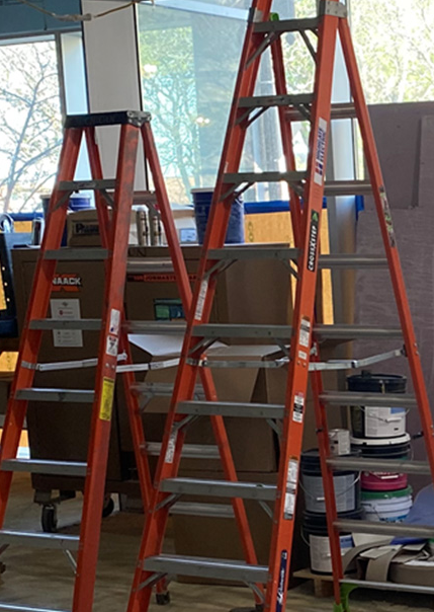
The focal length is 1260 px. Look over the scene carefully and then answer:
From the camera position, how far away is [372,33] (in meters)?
7.04

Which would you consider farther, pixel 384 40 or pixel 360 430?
pixel 384 40

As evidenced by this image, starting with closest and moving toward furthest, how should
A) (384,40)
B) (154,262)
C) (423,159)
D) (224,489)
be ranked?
(224,489) → (154,262) → (423,159) → (384,40)

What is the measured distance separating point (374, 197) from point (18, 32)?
5.17 m

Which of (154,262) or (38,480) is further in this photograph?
(38,480)

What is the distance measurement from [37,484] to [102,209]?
6.34ft

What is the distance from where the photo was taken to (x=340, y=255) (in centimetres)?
413

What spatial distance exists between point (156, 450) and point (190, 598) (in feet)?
2.14

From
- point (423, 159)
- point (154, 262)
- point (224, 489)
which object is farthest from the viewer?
point (423, 159)

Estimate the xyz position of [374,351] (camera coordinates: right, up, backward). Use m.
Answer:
(0.69, -0.20, -5.54)

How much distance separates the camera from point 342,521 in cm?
442

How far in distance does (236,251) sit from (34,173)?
5513mm

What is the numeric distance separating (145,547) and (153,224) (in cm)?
215

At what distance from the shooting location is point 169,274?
5.31 meters

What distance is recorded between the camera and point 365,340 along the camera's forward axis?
5.63m

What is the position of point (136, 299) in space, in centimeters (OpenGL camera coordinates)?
(-36, 3, -554)

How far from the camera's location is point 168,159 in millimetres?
7803

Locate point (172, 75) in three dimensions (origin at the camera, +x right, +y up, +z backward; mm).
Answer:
(-272, 1406, -7682)

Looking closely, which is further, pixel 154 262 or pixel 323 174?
pixel 154 262

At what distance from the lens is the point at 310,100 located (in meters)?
3.70

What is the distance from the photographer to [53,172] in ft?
29.6

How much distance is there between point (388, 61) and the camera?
7090 millimetres

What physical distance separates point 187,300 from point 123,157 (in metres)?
0.55
